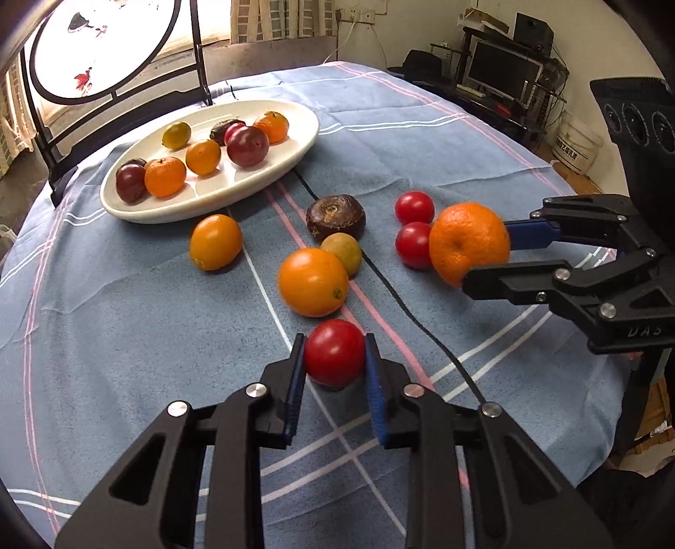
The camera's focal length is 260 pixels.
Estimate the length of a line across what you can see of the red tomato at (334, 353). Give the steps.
Physical size ≈ 3.1 cm
Endpoints: (334, 319), (334, 388)
Size in pixels = 388 − 319 = 69 px
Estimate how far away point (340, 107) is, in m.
0.354
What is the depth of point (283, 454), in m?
0.103
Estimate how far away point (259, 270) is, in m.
0.167
